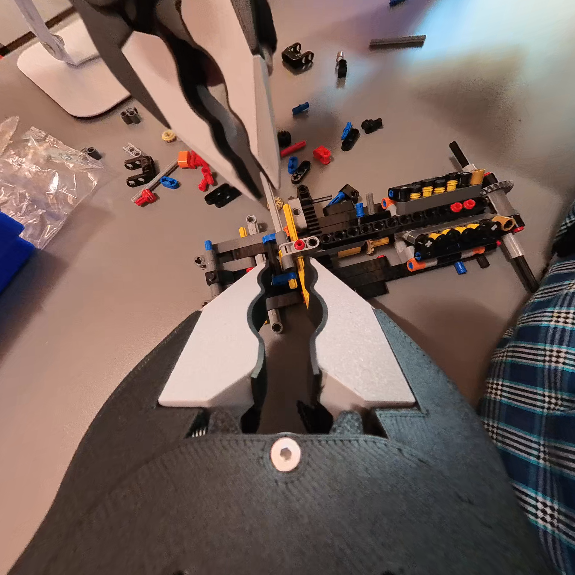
**How far away from the viewer does point 410,123 sit in centimeters?**
21.4 cm

**How much distance separates the camera from point 48,274 in centimeters?**
18.4 cm

**Compare the depth of point 343,333 and point 146,256. Which is farther?**
point 146,256

**Is point 490,436 nearer the camera than point 532,204, or is it the reverse?**
point 490,436

**how about point 352,104, is it farther than 30 cm from the camera
Return a boolean.**
false

**Say how far point 490,436 is from point 410,123. In centimeters, please.**
23.8 cm

